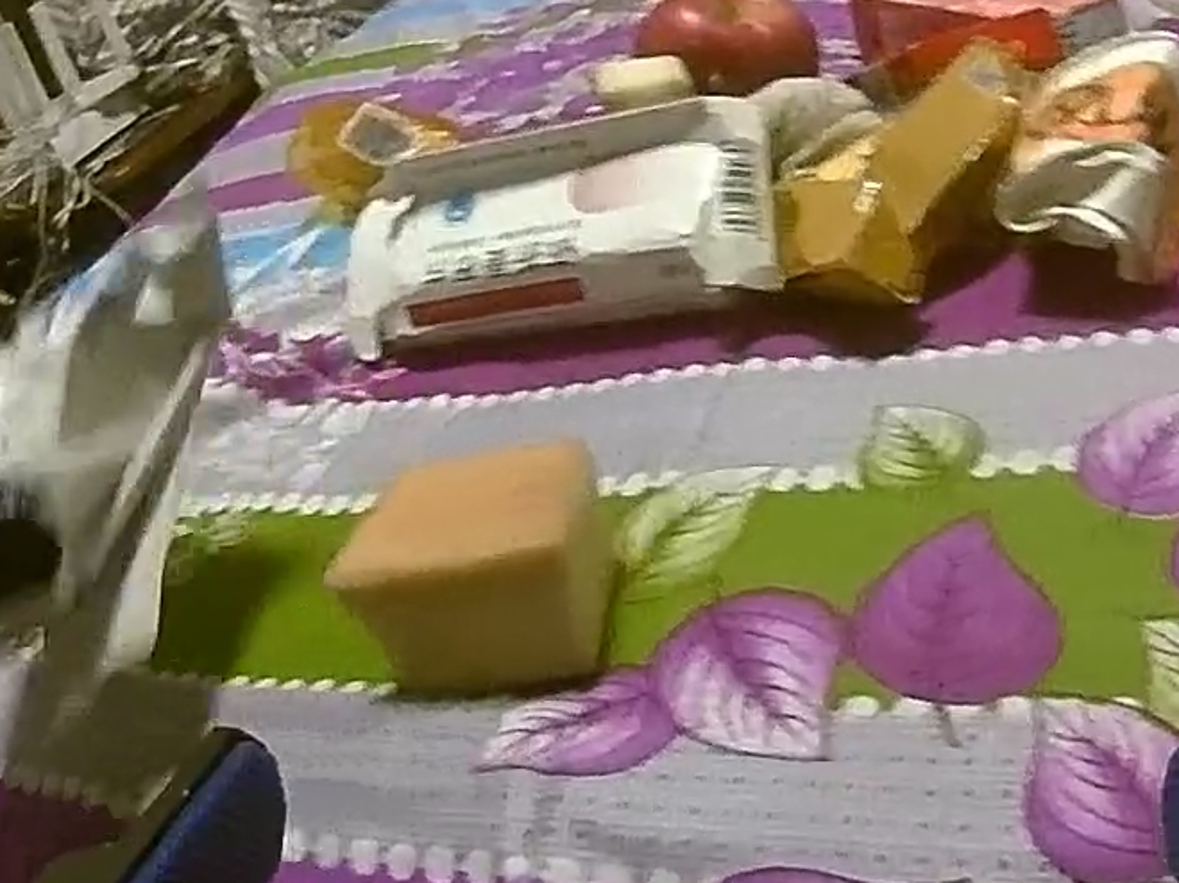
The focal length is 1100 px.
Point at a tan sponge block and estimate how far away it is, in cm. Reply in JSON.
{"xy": [483, 563], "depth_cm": 19.3}
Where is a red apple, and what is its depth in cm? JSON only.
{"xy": [725, 36], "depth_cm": 41.2}
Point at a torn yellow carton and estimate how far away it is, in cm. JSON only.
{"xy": [904, 188], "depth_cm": 28.4}
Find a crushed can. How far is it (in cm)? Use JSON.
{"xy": [1119, 170], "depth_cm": 25.1}
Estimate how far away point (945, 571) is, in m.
0.206
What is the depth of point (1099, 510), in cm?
20.8
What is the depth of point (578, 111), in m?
0.510
